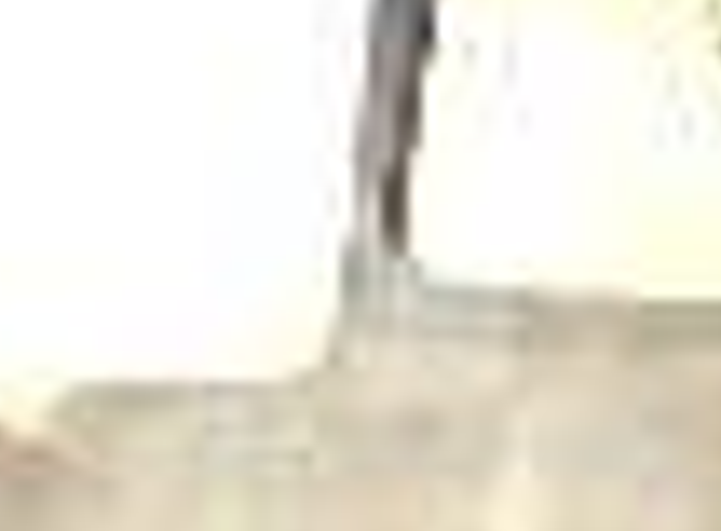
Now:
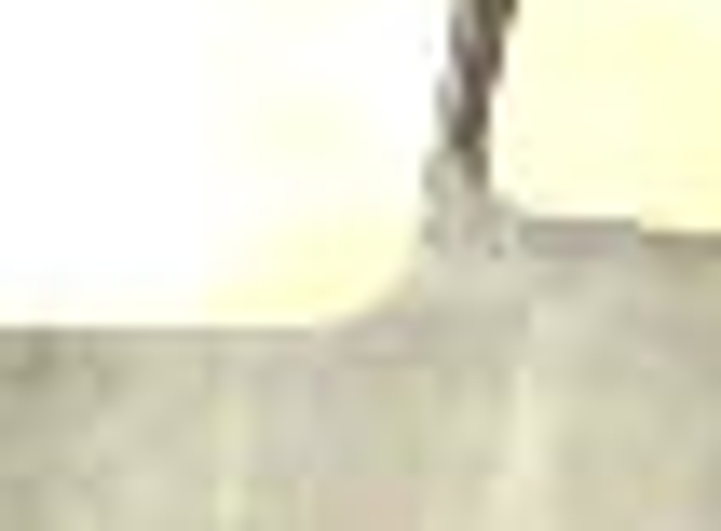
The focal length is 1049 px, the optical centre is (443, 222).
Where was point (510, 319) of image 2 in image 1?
[491, 418]
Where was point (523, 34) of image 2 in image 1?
[428, 130]
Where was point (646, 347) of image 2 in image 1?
[625, 438]
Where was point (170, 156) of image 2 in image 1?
[122, 240]
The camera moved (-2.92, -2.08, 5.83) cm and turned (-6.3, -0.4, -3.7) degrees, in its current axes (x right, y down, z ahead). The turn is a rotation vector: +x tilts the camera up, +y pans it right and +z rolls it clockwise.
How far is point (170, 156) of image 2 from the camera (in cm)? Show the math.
Match in image 1: (122, 240)
Lens distortion: small
With the camera's turn undone = (122, 240) rotated by (6.3, 0.4, 3.7) degrees = (132, 104)
Disparity in y = 104 - 156 = -52 px
Pixels from centre = 104 - 222 = -118 px
Depth = (focal length × move down - pixels from centre × move ahead) / disparity = (1049 × (-2.08) - (-118) × 5.83) / (-52) = (-2181.92 - (-687.94)) / (-52) = -1493.98 / (-52) = 28.7 cm
